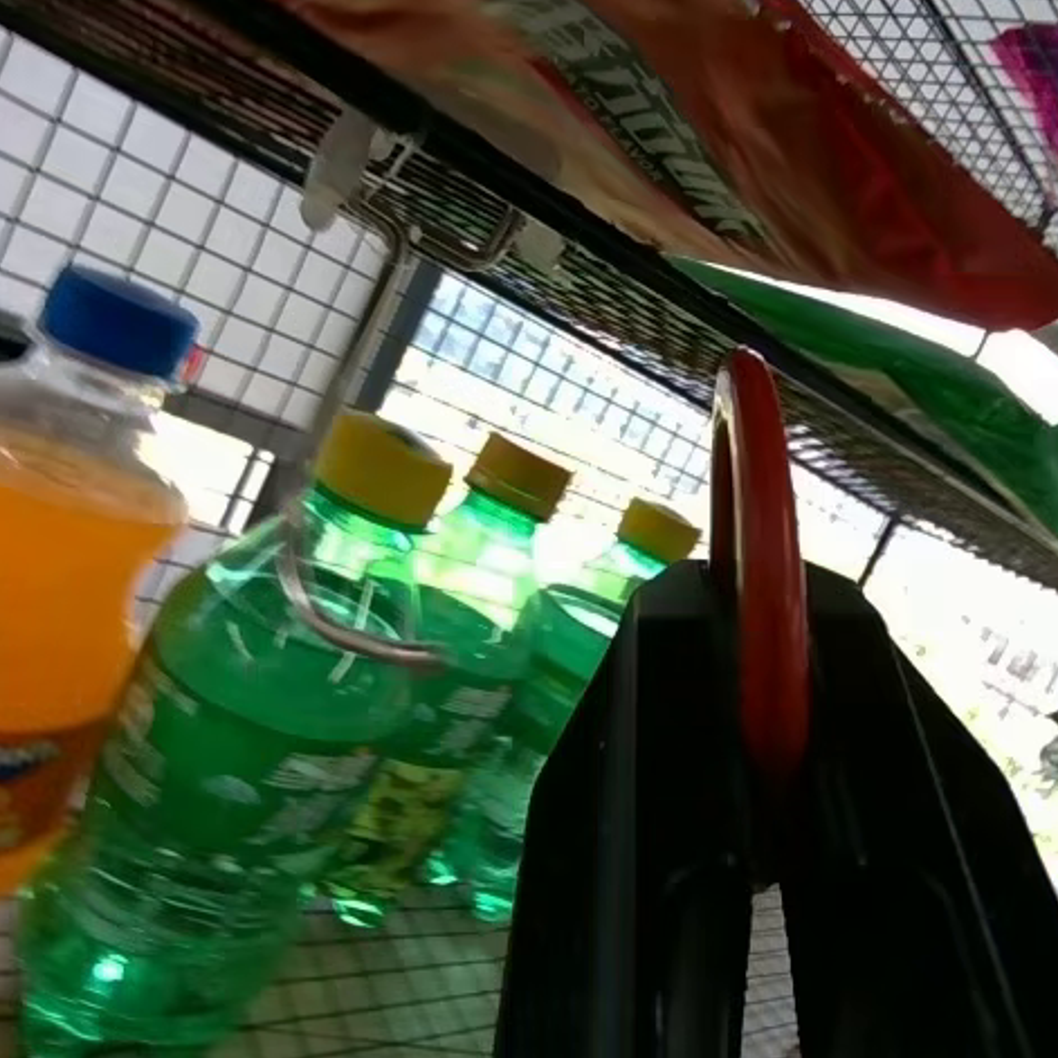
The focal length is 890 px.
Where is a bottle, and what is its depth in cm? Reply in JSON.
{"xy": [55, 506], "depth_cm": 17.8}
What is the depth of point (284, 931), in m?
0.210
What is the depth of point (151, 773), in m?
0.187
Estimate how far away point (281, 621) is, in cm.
18.8
